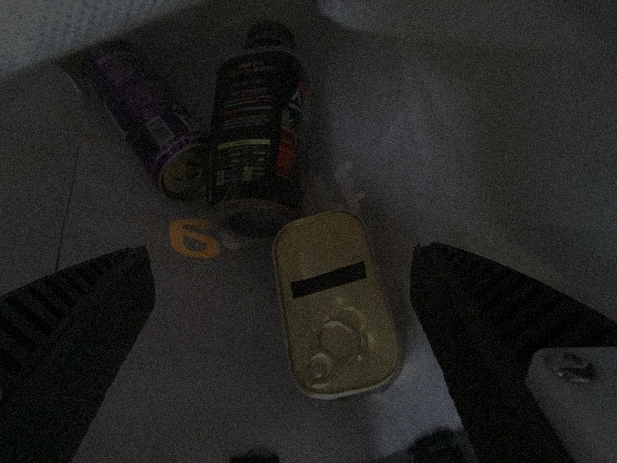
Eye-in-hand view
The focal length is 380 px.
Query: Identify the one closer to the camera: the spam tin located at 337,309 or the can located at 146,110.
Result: The spam tin.
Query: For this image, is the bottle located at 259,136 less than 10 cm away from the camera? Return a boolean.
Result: False
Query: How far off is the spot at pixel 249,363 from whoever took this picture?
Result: Roughly 24.9 cm.
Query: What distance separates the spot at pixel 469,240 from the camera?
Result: Roughly 24.8 cm.
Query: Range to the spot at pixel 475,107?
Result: Roughly 28.4 cm.
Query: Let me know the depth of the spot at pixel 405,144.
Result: Roughly 28.5 cm.
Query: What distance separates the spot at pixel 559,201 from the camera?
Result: Roughly 24.5 cm.
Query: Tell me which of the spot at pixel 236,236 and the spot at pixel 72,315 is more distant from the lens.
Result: The spot at pixel 236,236.
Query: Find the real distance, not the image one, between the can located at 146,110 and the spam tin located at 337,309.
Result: Roughly 23.1 cm.
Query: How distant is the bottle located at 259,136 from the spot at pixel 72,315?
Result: Roughly 18.2 cm.
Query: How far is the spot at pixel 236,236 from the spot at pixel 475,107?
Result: Roughly 20.4 cm.
